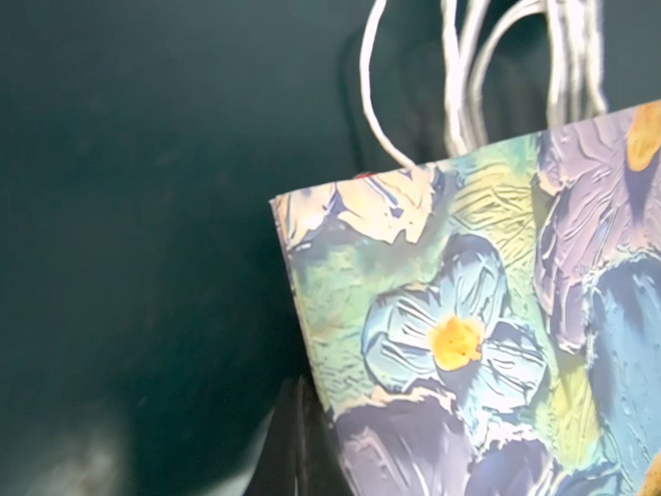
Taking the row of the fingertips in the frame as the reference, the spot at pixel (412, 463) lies below it.
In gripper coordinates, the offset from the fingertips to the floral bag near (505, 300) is 3.0 inches to the right, 0.9 inches up and 0.8 inches forward.
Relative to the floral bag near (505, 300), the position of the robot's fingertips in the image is lower.
